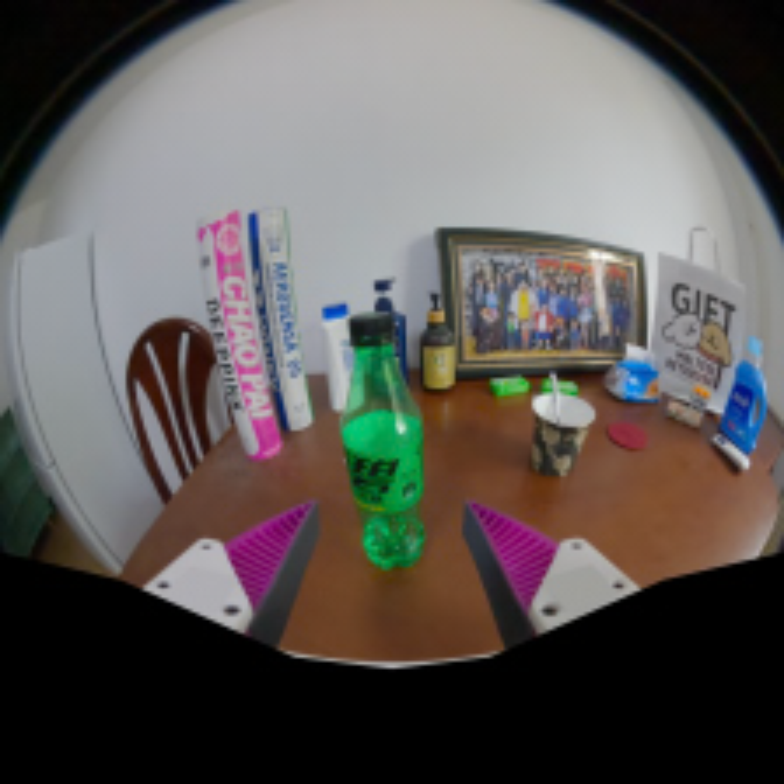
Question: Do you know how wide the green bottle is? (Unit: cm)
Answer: ~6.0 cm

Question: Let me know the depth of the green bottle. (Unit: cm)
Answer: ~21.3 cm

